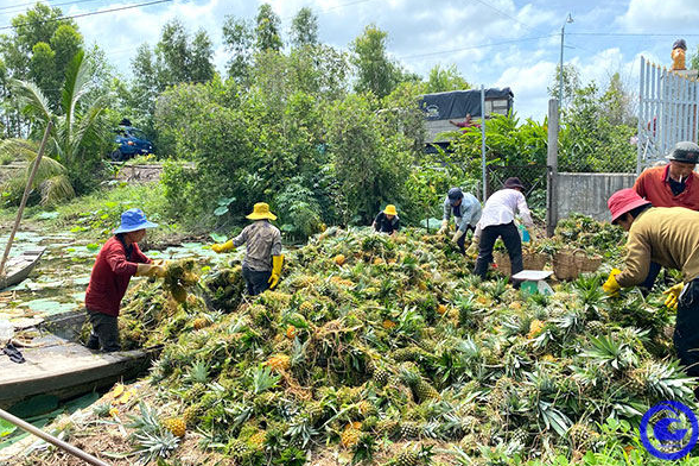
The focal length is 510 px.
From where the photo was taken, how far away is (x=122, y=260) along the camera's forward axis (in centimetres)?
525

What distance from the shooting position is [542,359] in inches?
149

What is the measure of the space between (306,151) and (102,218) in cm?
665

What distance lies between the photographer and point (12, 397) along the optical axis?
4381mm

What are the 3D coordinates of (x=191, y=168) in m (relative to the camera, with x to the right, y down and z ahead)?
(-4.64, -1.90, 15.05)

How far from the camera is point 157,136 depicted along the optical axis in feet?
106

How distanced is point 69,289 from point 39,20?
26968 mm

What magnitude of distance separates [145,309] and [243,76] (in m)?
29.2

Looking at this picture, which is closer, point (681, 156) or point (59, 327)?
point (681, 156)

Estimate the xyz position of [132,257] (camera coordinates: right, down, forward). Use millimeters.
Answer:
(-2400, 268, 5654)

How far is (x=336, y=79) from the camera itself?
21925 millimetres

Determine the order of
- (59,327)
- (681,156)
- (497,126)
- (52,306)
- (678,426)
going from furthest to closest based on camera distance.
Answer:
(497,126), (52,306), (59,327), (681,156), (678,426)

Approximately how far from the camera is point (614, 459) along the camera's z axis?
285cm

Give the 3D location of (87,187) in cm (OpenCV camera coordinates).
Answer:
(-1024, -179, 1999)

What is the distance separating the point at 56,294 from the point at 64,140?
504 inches

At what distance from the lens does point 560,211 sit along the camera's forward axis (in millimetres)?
9945

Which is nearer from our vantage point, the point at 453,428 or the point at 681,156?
the point at 453,428

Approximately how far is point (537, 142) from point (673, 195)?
24.1 ft

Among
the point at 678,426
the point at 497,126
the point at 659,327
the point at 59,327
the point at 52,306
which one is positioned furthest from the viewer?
the point at 497,126

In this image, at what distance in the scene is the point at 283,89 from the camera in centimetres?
1600

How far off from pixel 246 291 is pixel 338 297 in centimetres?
223

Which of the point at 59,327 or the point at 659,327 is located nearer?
the point at 659,327

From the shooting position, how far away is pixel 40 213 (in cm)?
1782
